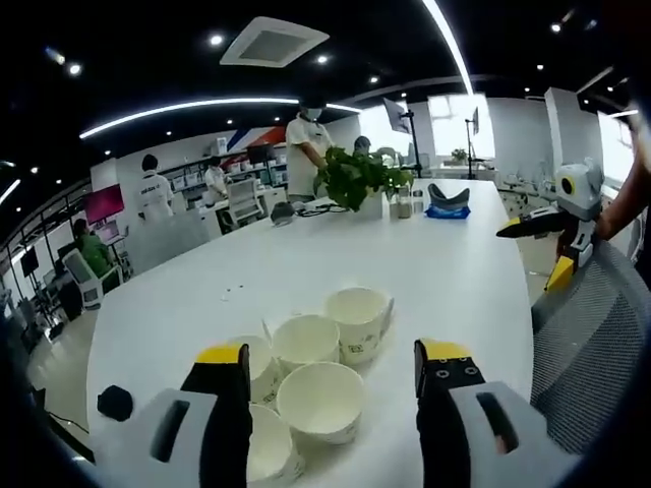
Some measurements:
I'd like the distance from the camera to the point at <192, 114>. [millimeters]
3271 millimeters
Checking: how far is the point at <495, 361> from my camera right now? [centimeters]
18.9 centimeters
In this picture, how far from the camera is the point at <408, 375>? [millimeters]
219 millimeters
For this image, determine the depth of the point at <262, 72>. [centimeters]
270.7 centimeters
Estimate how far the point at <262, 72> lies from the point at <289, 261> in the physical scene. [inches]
149.3 inches
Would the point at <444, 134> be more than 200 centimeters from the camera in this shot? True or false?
True
